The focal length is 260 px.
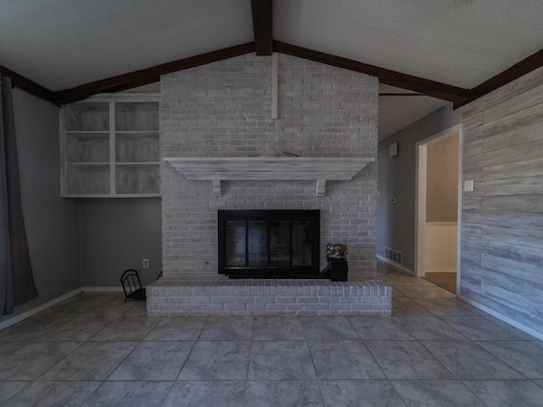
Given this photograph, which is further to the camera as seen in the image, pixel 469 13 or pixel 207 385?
pixel 469 13

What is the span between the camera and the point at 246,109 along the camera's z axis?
2.87m

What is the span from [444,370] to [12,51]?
164 inches

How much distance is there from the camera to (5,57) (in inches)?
88.2

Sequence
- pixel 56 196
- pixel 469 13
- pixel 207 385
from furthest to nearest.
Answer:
1. pixel 56 196
2. pixel 469 13
3. pixel 207 385

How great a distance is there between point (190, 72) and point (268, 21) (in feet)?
3.57

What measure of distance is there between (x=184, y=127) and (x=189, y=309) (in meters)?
1.94

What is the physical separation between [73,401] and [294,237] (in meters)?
2.13

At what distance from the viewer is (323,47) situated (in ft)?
8.71

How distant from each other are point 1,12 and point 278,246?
2.89 metres

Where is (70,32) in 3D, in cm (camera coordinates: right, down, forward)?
(-164, -140, 209)

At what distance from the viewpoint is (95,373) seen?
5.61 ft

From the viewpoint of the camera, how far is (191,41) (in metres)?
2.53

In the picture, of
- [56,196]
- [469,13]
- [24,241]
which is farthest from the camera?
[56,196]

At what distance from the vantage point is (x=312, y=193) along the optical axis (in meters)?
2.91

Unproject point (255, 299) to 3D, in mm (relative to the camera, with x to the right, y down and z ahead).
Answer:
(-159, 963, 2571)

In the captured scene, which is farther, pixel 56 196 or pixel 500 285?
pixel 56 196

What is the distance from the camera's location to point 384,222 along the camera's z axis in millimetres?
4927

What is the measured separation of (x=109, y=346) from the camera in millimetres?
2032

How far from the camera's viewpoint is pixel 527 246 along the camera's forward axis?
7.22 ft

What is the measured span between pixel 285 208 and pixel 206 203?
2.92 ft

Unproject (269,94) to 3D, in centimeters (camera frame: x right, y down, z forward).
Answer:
(-3, -122, 287)
